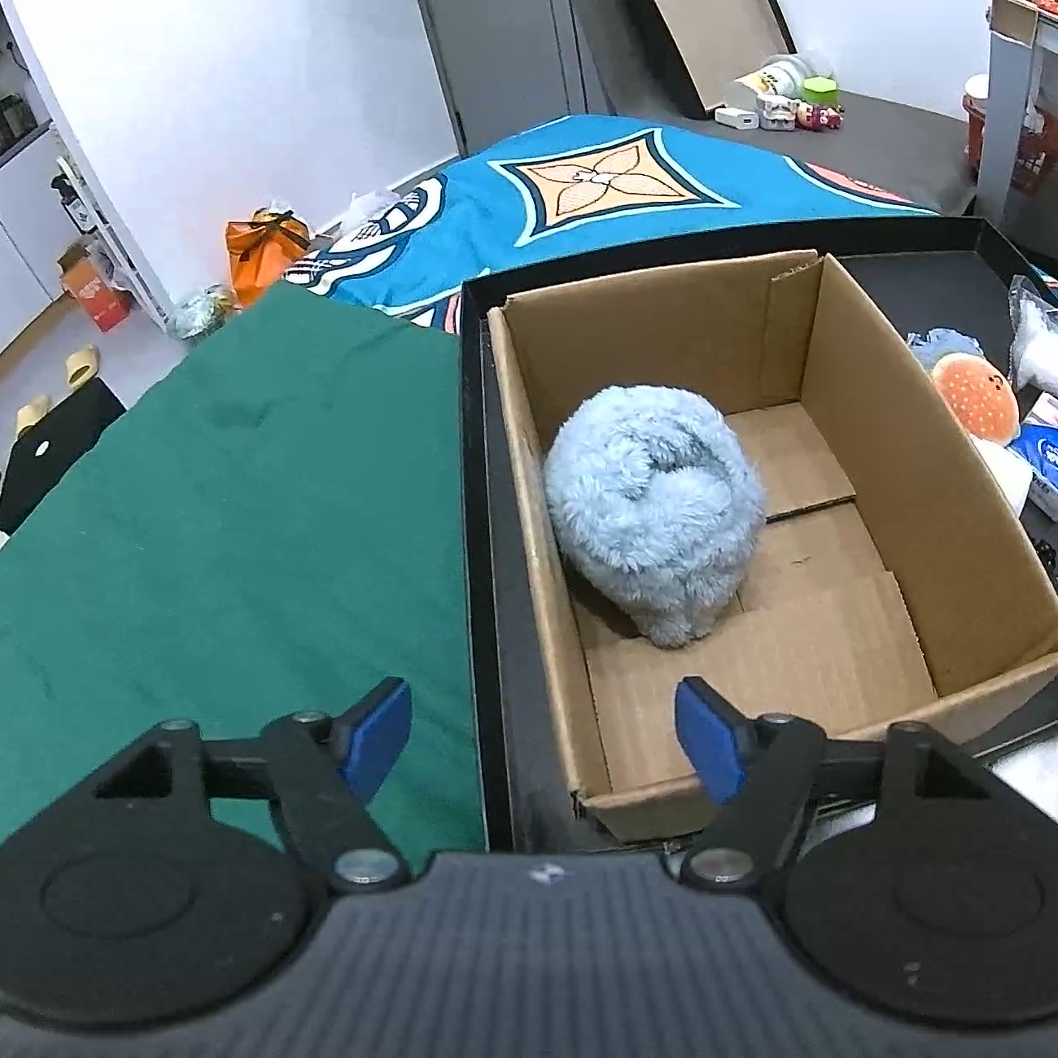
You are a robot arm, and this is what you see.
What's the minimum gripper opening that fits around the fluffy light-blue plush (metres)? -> Just about 0.087 meters.
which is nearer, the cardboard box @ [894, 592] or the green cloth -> Should be the cardboard box.
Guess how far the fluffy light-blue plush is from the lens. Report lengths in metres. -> 0.209 meters from the camera.
